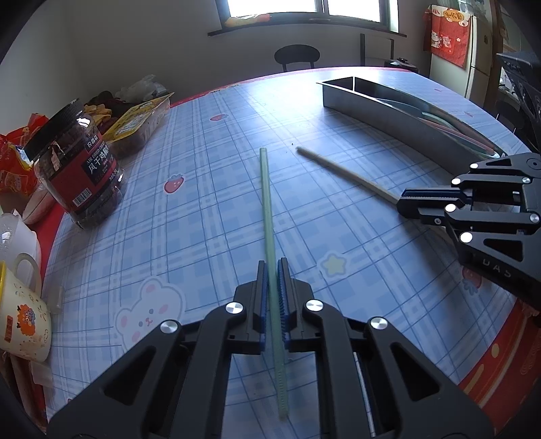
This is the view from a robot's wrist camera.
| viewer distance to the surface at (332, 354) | 0.053 m. |
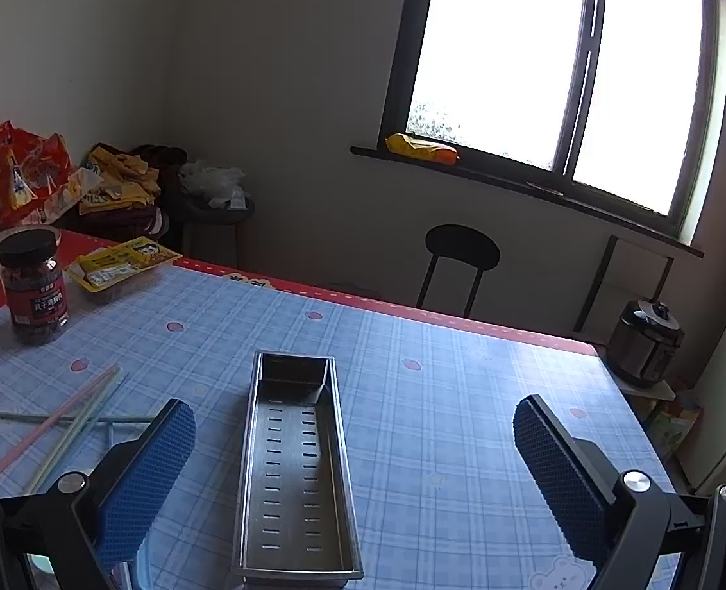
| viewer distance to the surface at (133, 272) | 0.563 m. |
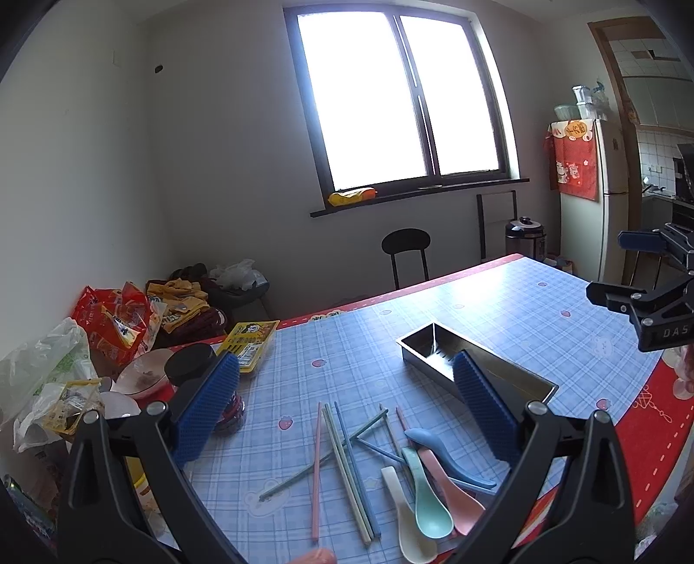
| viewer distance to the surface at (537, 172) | 1.526 m. |
